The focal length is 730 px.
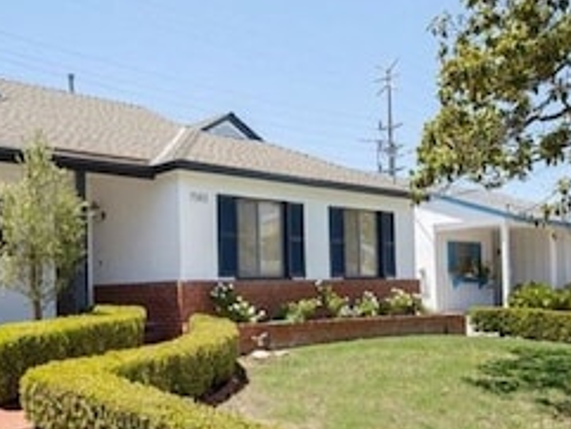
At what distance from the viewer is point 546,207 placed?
11742 millimetres

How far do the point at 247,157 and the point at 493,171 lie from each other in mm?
6703

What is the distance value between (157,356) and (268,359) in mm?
4144

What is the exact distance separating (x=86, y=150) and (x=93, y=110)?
4419 mm

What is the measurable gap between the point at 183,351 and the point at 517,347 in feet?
26.9

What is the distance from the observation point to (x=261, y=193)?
15504mm

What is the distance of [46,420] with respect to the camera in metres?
6.85

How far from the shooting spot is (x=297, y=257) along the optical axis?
16.3 meters

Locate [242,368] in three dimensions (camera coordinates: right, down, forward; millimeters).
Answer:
(-696, 2411, 11262)

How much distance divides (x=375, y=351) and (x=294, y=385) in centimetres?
326

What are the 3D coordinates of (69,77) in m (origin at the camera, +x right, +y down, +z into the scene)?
(-8.24, -5.18, 27.29)

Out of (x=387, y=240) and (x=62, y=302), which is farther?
(x=387, y=240)

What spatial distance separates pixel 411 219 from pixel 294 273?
494 cm

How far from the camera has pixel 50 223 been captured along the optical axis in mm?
10769

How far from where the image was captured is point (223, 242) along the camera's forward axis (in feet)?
48.0

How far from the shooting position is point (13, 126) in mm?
13366

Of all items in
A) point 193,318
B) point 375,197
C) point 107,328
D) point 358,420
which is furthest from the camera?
point 375,197

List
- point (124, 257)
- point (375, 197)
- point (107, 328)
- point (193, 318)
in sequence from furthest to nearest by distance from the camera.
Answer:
point (375, 197), point (124, 257), point (193, 318), point (107, 328)

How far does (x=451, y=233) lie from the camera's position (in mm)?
25313

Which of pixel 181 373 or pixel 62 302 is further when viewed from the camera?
pixel 62 302

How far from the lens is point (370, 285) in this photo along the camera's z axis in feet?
59.0

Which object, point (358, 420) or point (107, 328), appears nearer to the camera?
point (358, 420)

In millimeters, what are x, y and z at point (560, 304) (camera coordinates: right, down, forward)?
(7748, 2622, 21687)
